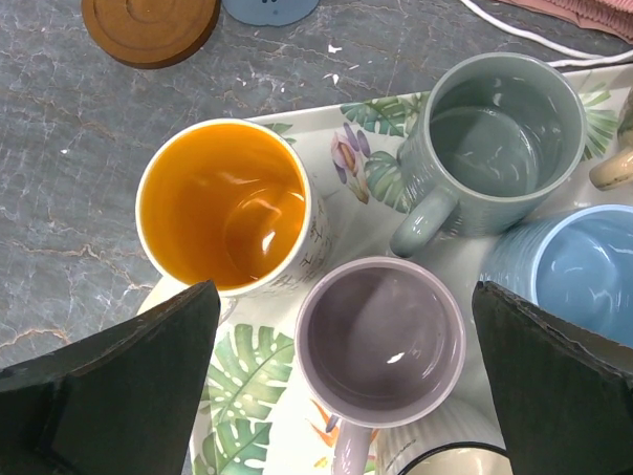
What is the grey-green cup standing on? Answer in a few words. A tray with a leaf pattern
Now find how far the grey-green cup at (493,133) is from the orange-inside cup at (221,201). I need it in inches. 7.9 in.
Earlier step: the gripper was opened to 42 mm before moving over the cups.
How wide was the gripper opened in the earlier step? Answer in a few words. 42 mm
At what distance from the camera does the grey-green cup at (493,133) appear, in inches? 12.8 in.
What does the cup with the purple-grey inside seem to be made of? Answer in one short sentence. It seems to be made of glazed ceramic.
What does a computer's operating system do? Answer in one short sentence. It manages the computer's hardware and lets other programs run.
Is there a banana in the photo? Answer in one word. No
